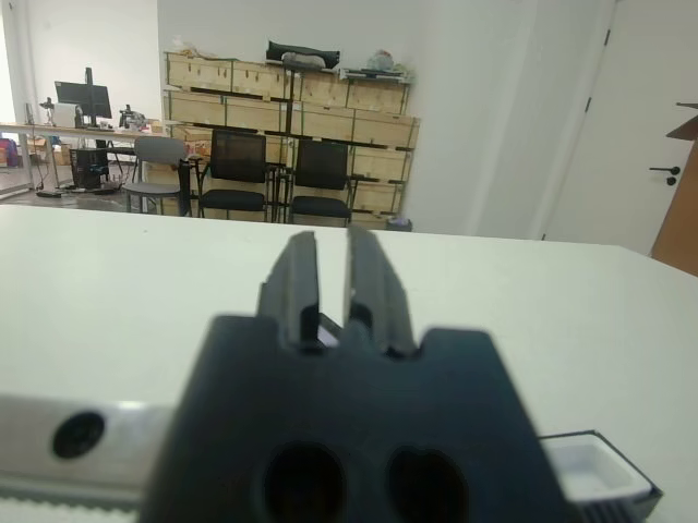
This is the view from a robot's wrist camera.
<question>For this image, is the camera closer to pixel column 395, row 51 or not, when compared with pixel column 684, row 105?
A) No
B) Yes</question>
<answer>A</answer>
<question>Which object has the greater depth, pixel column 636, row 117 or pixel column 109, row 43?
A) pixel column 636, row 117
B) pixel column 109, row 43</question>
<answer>B</answer>
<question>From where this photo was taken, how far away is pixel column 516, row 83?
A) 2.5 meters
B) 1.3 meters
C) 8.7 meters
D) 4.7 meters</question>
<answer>A</answer>
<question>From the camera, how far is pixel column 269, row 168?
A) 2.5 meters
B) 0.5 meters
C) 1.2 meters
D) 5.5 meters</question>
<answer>A</answer>
